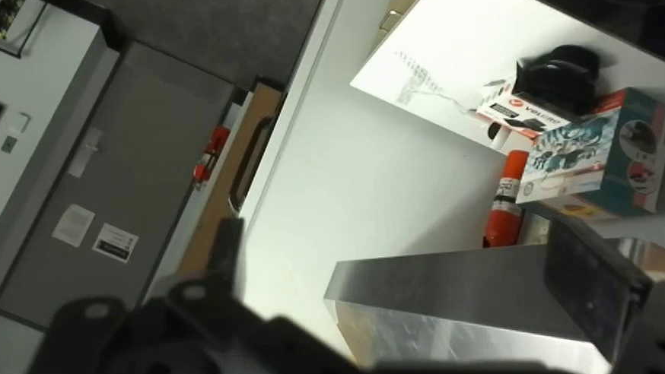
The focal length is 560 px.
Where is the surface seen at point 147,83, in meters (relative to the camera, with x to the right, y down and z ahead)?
(-1.686, -0.945, 4.921)

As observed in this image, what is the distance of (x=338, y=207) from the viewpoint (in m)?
1.717

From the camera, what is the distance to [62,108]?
15.147ft

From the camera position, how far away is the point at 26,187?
4.530m

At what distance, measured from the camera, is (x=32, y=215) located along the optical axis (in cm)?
455.6

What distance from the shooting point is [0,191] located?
4.324 metres

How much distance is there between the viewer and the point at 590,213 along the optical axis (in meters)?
1.306

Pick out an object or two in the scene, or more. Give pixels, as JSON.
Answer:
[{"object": "grey metal-looking box", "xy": [456, 295]}, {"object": "red extinguisher", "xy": [505, 204]}]

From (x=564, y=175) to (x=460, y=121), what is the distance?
0.433 meters

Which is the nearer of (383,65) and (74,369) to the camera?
(74,369)

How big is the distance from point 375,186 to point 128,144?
3.618 m

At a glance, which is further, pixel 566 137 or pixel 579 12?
pixel 566 137

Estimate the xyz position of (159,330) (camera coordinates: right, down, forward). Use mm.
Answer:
(-35, 29, 111)

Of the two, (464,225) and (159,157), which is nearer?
(464,225)

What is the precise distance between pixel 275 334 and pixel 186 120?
501.9 centimetres

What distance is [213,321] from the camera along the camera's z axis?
105 millimetres

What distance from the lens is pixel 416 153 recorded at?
1.771 metres

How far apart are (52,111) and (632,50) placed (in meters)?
4.483
